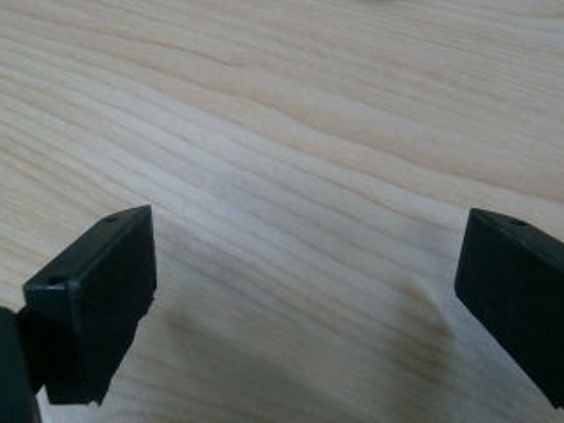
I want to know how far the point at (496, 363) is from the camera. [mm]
105 millimetres.
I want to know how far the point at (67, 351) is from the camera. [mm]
63 millimetres.
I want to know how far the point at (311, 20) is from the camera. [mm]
171 millimetres.
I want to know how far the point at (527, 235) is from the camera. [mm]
79 millimetres.
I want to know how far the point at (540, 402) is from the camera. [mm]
101 millimetres.
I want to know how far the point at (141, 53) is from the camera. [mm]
159 millimetres.
